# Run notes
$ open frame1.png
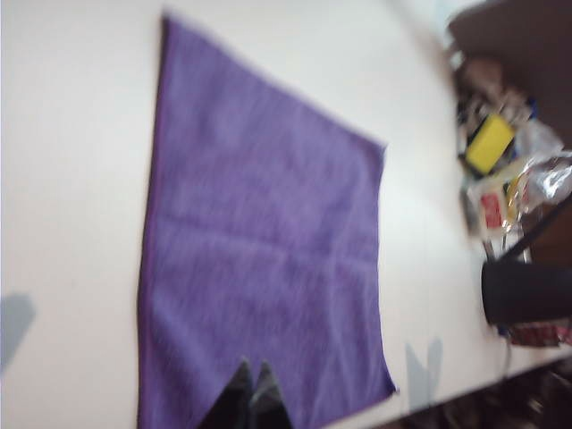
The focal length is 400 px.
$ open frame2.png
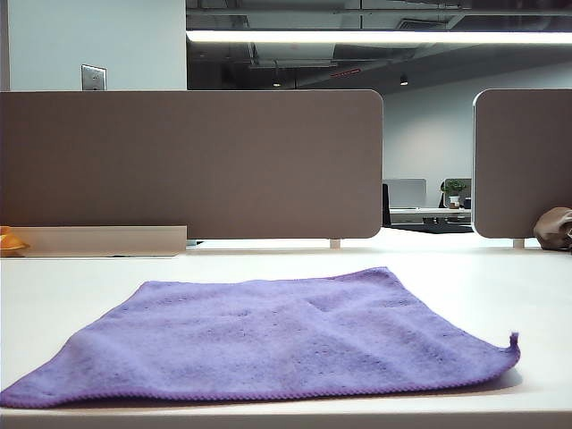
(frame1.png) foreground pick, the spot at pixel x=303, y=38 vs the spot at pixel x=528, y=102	The spot at pixel x=303, y=38
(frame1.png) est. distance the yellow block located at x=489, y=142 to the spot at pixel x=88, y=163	81 cm
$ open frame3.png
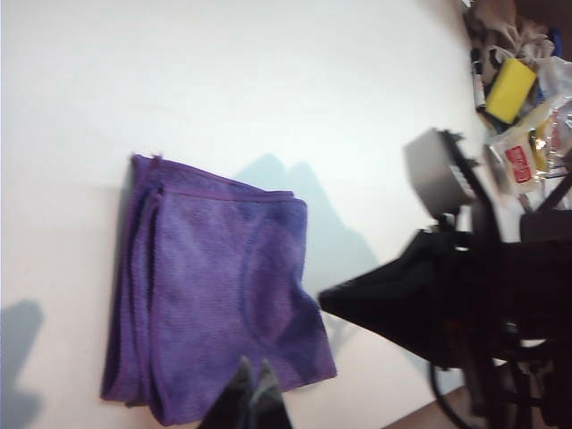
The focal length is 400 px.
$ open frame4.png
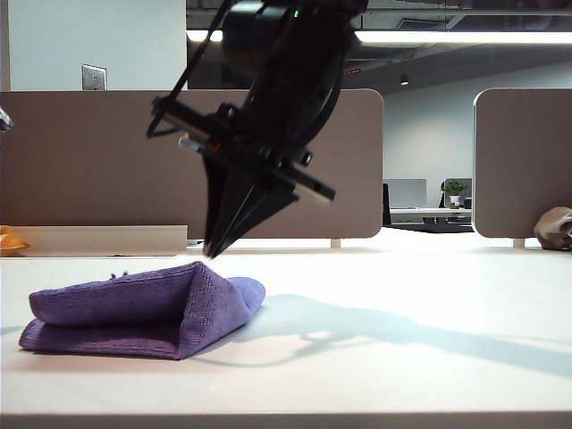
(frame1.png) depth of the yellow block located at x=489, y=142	83 cm
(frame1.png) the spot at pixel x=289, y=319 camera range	32 cm
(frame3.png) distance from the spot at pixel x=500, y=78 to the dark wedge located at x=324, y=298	70 cm
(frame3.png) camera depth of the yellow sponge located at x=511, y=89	78 cm
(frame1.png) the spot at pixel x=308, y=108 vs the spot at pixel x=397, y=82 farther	The spot at pixel x=397, y=82
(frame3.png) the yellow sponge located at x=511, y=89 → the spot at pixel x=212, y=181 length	72 cm
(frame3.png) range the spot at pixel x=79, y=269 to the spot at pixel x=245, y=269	11 cm
